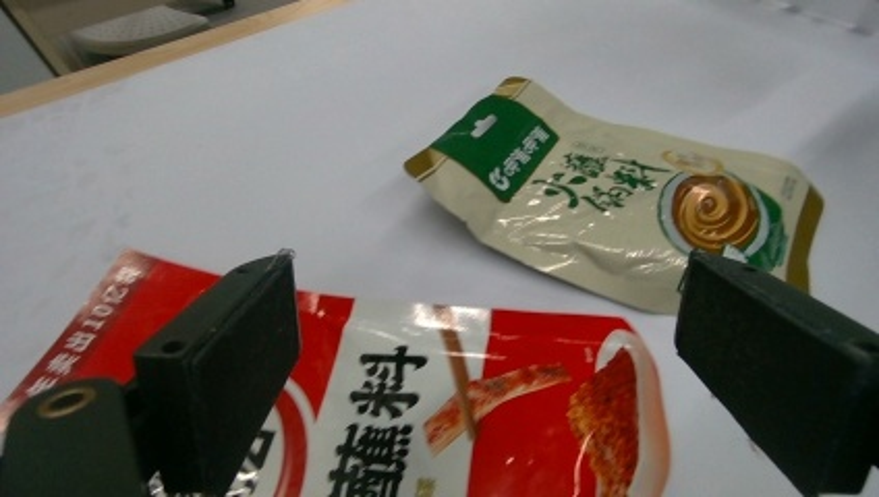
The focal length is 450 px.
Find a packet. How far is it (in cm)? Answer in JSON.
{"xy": [593, 197], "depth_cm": 21.8}
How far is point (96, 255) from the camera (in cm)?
22.2
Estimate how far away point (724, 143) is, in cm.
25.4
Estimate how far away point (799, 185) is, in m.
0.221
